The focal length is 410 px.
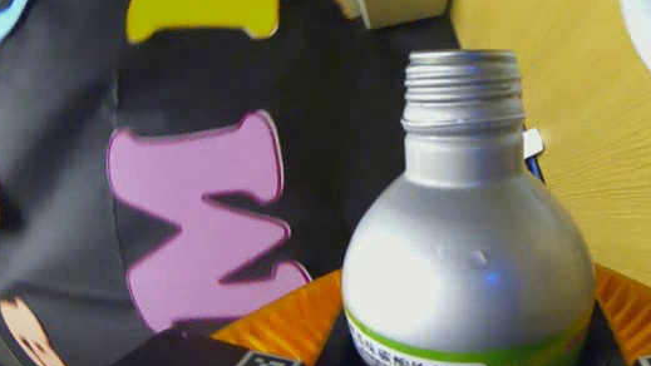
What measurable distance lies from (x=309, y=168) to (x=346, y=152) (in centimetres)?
6.2

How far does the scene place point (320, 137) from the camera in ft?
1.940

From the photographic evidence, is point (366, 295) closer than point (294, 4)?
Yes

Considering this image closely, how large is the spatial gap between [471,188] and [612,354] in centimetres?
6.1

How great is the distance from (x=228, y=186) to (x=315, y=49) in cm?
27.1

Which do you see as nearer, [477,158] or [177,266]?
[477,158]

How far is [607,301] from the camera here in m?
0.092

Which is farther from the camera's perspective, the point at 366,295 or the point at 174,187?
the point at 174,187

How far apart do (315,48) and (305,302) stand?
553 mm

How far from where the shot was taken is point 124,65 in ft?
2.013

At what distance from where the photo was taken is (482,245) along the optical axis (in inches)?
3.13

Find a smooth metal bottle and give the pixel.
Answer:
(467,255)

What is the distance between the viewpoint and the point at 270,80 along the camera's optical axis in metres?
0.603

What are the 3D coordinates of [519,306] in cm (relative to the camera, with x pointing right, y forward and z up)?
(3.8, 7.5, -3.2)

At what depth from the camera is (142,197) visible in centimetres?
59.0

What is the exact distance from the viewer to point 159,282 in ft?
1.878

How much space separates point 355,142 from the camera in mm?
585

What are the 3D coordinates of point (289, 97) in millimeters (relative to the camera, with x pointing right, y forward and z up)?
(-58, 601, 143)
